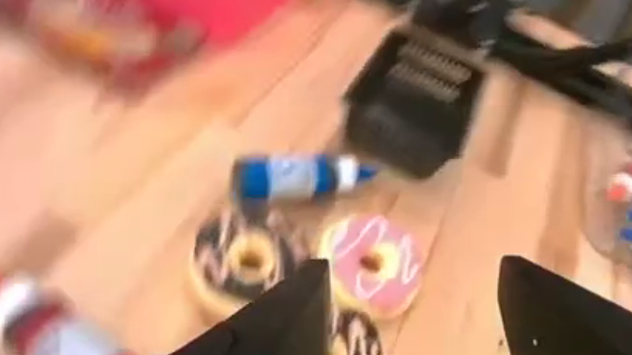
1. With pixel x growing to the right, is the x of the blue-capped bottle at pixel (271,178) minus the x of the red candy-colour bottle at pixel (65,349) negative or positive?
Positive.
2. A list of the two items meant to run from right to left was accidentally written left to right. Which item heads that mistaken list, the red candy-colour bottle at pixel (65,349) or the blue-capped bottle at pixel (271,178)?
The red candy-colour bottle.
